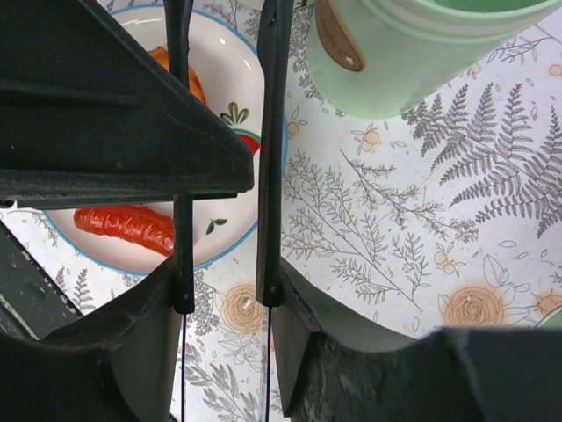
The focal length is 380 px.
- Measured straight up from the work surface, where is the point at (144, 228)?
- Approximately 3.3 cm.
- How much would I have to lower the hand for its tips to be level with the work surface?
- Approximately 15.4 cm.
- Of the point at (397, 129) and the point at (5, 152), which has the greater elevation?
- The point at (5, 152).
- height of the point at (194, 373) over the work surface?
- Approximately 0.0 cm.
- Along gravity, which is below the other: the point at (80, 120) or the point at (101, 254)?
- The point at (101, 254).
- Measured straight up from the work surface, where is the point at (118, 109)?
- Approximately 20.7 cm.
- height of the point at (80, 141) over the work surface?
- Approximately 21.1 cm.
